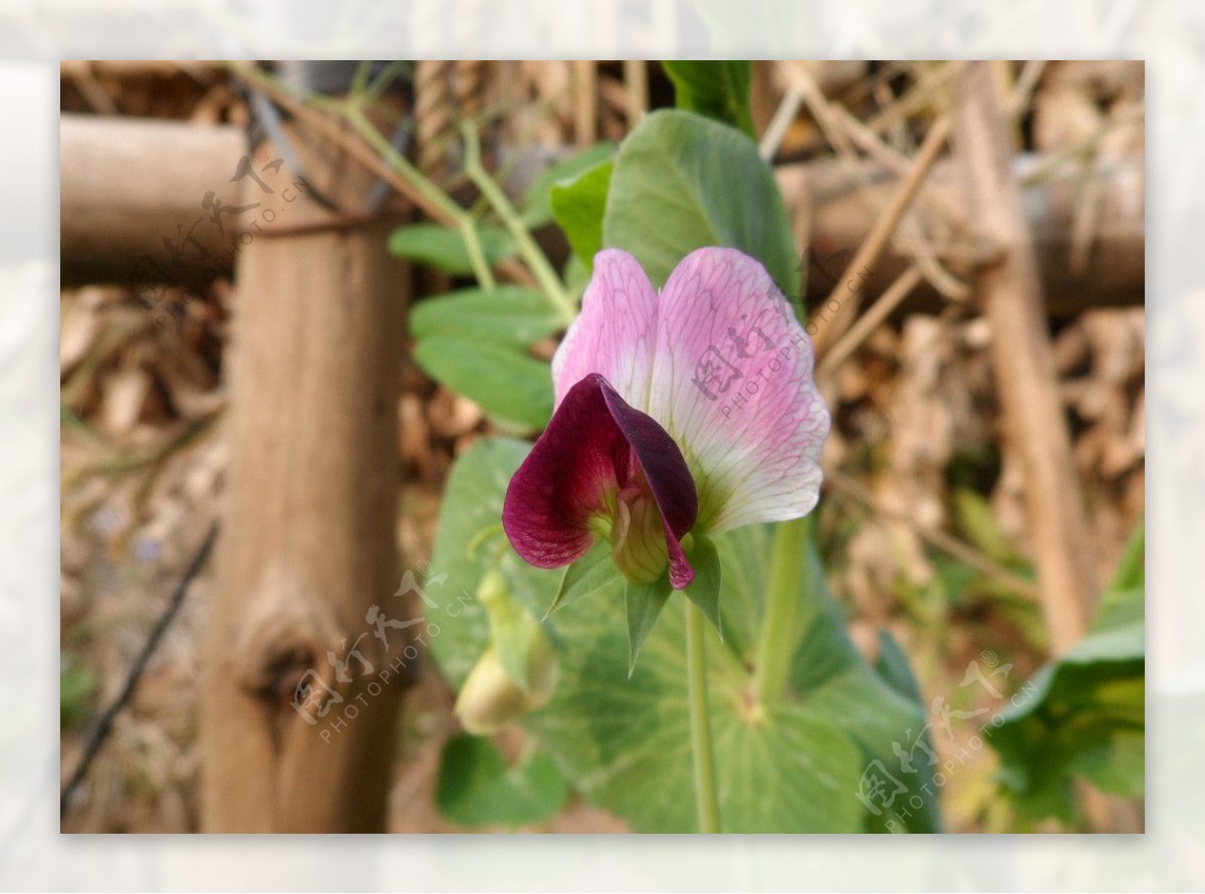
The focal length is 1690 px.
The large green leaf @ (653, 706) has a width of 4 cm.
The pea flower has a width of 3 cm.
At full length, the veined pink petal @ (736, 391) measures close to 3 cm.
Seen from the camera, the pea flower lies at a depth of 17 cm.
